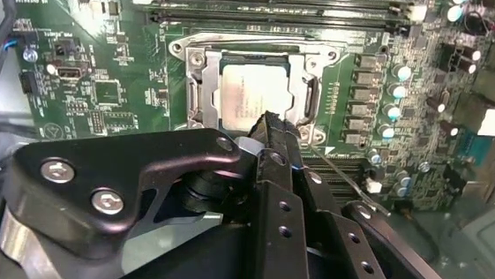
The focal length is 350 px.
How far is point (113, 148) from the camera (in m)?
0.084
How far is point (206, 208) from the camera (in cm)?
10.7
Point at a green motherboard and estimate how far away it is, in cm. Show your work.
Position in the image: (142, 37)
Endpoints: (20, 76), (476, 76)
Size in pixels = 476 - 20 = 456 px
Physical size: about 28.4 cm
Depth = focal length * physical size / size in pixels = 350 * 28.4 / 456 = 21.8 cm
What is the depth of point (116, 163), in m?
0.080
